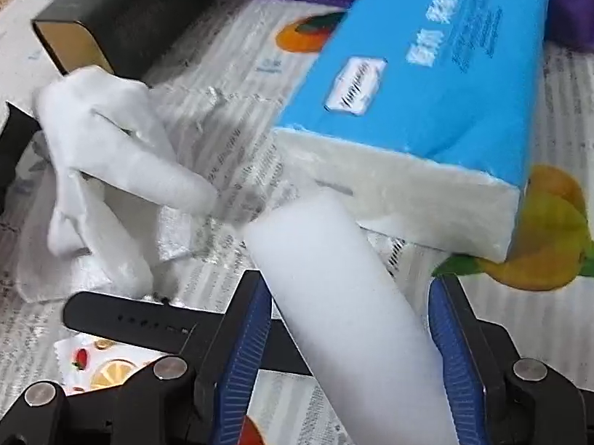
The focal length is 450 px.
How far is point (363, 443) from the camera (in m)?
0.092
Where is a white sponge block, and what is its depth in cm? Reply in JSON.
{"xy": [349, 330], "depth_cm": 10.4}
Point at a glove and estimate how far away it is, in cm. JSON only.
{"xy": [109, 141], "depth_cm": 17.2}
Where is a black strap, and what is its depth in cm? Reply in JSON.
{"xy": [138, 319], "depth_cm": 16.8}
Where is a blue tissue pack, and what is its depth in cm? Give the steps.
Pixel: (429, 68)
Edges: (310, 66), (535, 114)
Apparent size = sqrt((535 - 310)^2 + (114 - 66)^2) = 230 px
Real size ≈ 8.5 cm
Distance = focal length * real size / apparent size = 450 * 8.5 / 230 = 16.6 cm
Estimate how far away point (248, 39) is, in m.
0.282
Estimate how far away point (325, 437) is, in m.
0.138
